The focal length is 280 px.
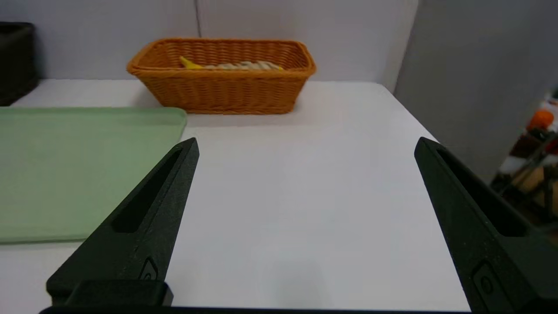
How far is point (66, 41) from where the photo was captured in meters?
0.55

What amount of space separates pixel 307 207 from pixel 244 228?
0.245 ft

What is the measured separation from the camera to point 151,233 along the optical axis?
0.247 feet

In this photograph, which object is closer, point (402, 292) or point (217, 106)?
point (402, 292)

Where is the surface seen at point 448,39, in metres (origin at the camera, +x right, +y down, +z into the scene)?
(0.366, -0.262, 0.613)

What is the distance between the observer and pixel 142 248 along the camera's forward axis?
0.07m

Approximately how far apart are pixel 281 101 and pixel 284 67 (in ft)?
0.46

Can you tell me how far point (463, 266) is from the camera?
0.08 metres

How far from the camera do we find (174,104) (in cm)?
47.0

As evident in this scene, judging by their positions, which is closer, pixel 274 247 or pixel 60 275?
pixel 60 275

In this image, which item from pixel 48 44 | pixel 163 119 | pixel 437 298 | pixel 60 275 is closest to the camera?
pixel 60 275

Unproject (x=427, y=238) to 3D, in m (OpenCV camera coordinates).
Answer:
(0.150, 0.082, 0.288)

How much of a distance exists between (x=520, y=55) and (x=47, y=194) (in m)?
0.92

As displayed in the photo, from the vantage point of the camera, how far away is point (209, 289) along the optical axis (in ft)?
0.77

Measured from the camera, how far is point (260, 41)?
0.56 meters

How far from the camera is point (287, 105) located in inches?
18.99

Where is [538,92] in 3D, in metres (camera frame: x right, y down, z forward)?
(0.655, -0.169, 0.714)

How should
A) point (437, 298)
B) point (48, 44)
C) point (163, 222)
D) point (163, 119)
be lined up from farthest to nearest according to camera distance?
point (48, 44), point (163, 119), point (437, 298), point (163, 222)

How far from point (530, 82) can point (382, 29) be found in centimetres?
42.6

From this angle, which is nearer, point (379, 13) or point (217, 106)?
point (217, 106)

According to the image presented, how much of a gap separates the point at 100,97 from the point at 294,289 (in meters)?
0.49

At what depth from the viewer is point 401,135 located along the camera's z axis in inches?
17.88

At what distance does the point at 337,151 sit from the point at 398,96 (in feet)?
1.22
